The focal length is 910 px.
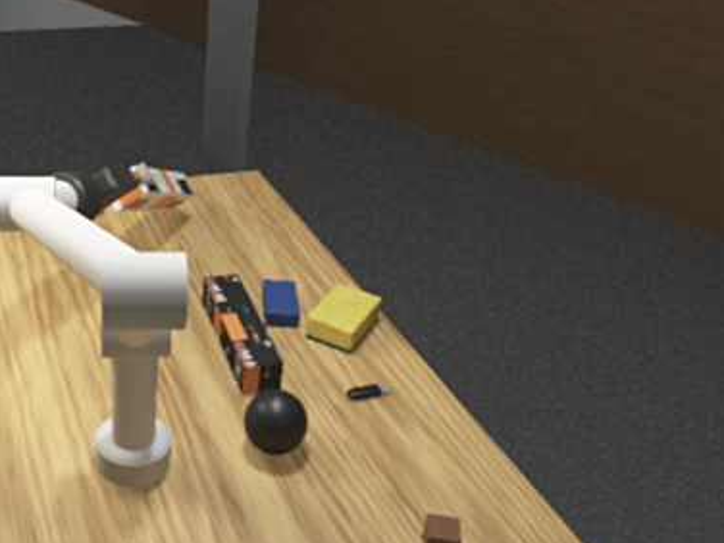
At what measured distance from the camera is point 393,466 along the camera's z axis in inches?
37.07

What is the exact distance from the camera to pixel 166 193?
1153 millimetres

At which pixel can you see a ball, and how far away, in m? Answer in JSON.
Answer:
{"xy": [276, 422], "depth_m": 0.888}

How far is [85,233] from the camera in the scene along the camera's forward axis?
717 millimetres

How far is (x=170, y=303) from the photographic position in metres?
0.628

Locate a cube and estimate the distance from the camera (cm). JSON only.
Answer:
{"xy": [441, 538], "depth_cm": 83.3}

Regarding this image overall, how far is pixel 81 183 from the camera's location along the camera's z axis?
95.4 centimetres

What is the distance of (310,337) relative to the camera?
110.3cm
